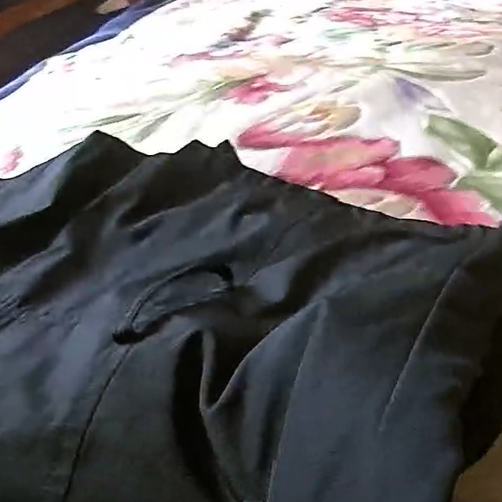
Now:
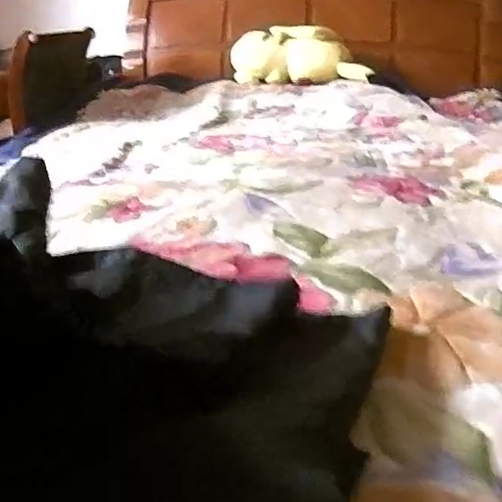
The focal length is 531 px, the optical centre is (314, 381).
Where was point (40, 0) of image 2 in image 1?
out of view
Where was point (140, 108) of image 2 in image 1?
out of view
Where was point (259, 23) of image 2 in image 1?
out of view
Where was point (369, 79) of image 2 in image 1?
out of view
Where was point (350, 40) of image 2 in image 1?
out of view
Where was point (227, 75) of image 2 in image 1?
out of view
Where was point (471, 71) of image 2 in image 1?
out of view
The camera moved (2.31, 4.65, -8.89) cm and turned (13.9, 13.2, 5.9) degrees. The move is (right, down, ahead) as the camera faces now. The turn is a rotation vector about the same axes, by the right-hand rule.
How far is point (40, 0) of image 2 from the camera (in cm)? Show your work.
Match in image 1: out of view, so can't triangulate
Depth by eye ≈ 156.5 cm
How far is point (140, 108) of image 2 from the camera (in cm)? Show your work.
Match in image 1: out of view, so can't triangulate
Depth by eye ≈ 148.5 cm
